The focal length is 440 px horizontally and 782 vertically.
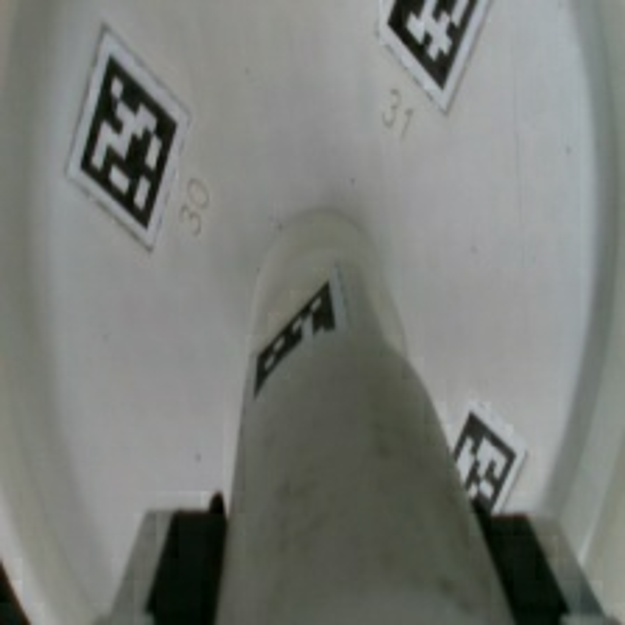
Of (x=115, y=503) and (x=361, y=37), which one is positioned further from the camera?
(x=115, y=503)

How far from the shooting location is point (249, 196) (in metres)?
0.129

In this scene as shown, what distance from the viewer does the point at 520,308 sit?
0.142 meters

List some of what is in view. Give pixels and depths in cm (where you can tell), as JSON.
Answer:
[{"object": "leg", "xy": [336, 419]}, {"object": "round disc", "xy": [252, 140], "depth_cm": 12.6}]

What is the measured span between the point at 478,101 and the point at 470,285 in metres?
0.032

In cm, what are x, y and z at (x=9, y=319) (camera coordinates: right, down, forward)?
(-8.8, 0.2, 12.7)

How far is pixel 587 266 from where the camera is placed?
140 millimetres

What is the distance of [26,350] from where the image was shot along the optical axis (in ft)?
0.429

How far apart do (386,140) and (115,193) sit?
0.078m

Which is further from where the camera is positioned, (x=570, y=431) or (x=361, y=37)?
(x=570, y=431)

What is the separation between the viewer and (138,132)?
0.405 ft

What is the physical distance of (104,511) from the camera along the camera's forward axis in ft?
0.472

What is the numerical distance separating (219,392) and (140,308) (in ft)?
0.090

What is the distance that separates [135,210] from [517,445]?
0.426ft

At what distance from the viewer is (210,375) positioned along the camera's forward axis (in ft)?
0.454

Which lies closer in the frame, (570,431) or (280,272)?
(280,272)

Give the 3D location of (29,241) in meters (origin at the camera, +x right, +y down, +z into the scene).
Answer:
(-0.082, -0.011, 0.126)

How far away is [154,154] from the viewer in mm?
125
